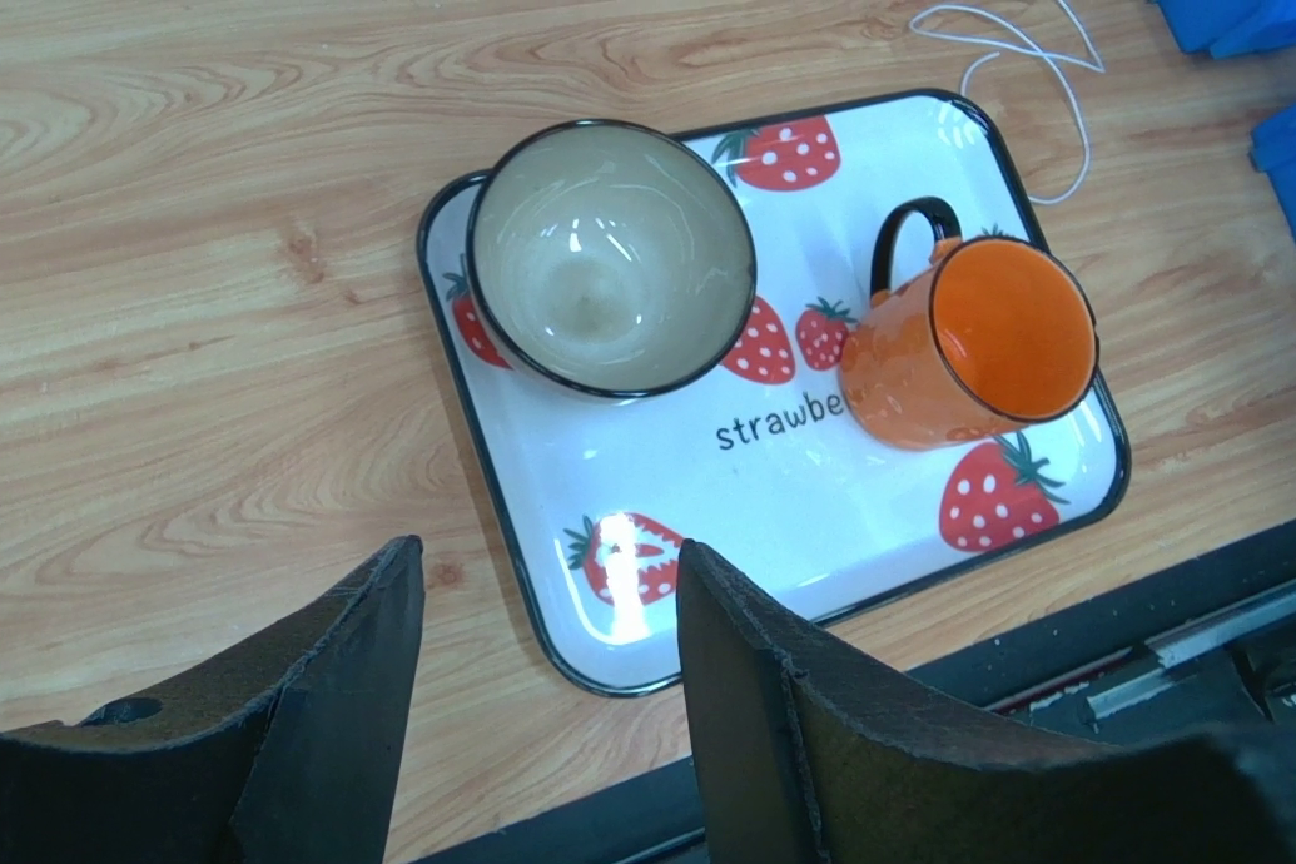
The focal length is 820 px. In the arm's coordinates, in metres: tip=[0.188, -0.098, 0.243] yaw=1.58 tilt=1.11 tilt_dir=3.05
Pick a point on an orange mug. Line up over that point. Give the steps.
Orange mug: pixel (973, 342)
Going straight down, the gripper lands at: (454, 613)
Gap right in the image ≈ 0.262 m
Gap up in the image ≈ 0.142 m
Image right, in the arm's axes = (cos(yaw), sin(yaw)) = (cos(1.58), sin(1.58)) = (-0.009, 1.000)
Image up, in the arm's axes = (-sin(yaw), cos(yaw)) = (-1.000, -0.009)
Move = gap right × image right + gap up × image up = 0.262 × (-0.009, 1.000) + 0.142 × (-1.000, -0.009) = (-0.144, 0.261) m
Goal = tip + move = (0.188, -0.098) + (-0.144, 0.261) = (0.044, 0.163) m
Distance to move = √((-0.144)² + 0.261²) = 0.298 m
Lined up to begin with (within 0.02 m)? 0.298 ≥ 0.02, so no
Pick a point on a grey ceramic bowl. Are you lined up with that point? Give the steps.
Grey ceramic bowl: pixel (611, 242)
Going straight down, the gripper lands at: (454, 613)
Gap right in the image ≈ 0.069 m
Gap up in the image ≈ 0.181 m
Image right, in the arm's axes = (cos(yaw), sin(yaw)) = (cos(1.58), sin(1.58)) = (-0.009, 1.000)
Image up, in the arm's axes = (-sin(yaw), cos(yaw)) = (-1.000, -0.009)
Move = gap right × image right + gap up × image up = 0.069 × (-0.009, 1.000) + 0.181 × (-1.000, -0.009) = (-0.182, 0.067) m
Goal = tip + move = (0.188, -0.098) + (-0.182, 0.067) = (0.006, -0.031) m
Distance to move = √((-0.182)² + 0.067²) = 0.194 m
Lined up (within 0.02 m)? 0.194 ≥ 0.02, so no
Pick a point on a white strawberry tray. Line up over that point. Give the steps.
White strawberry tray: pixel (734, 461)
Going straight down, the gripper lands at: (454, 613)
Gap right in the image ≈ 0.140 m
Gap up in the image ≈ 0.079 m
Image right, in the arm's axes = (cos(yaw), sin(yaw)) = (cos(1.58), sin(1.58)) = (-0.009, 1.000)
Image up, in the arm's axes = (-sin(yaw), cos(yaw)) = (-1.000, -0.009)
Move = gap right × image right + gap up × image up = 0.140 × (-0.009, 1.000) + 0.079 × (-1.000, -0.009) = (-0.080, 0.139) m
Goal = tip + move = (0.188, -0.098) + (-0.080, 0.139) = (0.108, 0.041) m
Distance to move = √((-0.080)² + 0.139²) = 0.160 m
Lined up to begin with (within 0.02 m)? 0.160 ≥ 0.02, so no
